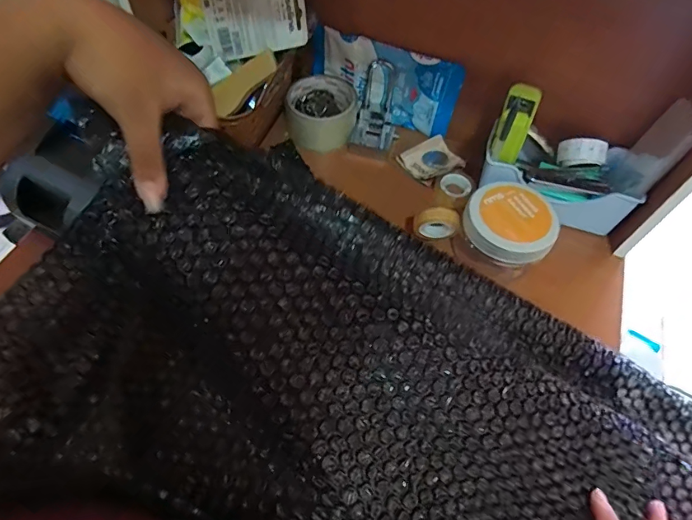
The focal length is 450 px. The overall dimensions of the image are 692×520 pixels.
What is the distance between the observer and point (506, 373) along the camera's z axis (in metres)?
0.334

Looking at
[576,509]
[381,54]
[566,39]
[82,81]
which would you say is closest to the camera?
[82,81]

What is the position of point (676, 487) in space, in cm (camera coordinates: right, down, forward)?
(27.0, 18.5, 36.7)

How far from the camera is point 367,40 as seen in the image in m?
0.510

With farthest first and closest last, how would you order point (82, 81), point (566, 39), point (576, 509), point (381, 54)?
point (381, 54), point (566, 39), point (576, 509), point (82, 81)

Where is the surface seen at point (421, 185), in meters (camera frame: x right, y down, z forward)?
(0.090, -0.089, 0.535)

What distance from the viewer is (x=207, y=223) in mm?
305

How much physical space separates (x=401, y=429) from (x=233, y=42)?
460 millimetres

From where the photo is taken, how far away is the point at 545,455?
1.069 feet

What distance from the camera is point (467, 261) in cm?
48.1

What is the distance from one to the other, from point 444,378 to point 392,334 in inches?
1.92

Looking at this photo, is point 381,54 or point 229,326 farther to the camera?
point 381,54

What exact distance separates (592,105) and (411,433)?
1.328 ft

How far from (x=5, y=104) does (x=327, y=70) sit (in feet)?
1.220

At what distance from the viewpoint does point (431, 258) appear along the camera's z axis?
37.5cm

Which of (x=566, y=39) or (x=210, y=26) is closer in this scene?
(x=566, y=39)

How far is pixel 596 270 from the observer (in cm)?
48.0

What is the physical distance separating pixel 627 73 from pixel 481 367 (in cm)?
35.1

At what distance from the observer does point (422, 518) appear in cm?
29.3

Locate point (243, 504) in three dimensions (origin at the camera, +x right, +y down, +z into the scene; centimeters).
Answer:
(-6.6, 15.8, 29.0)

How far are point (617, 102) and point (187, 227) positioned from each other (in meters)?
0.455

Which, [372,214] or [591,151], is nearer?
[372,214]

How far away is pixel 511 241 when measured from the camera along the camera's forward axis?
0.422 m
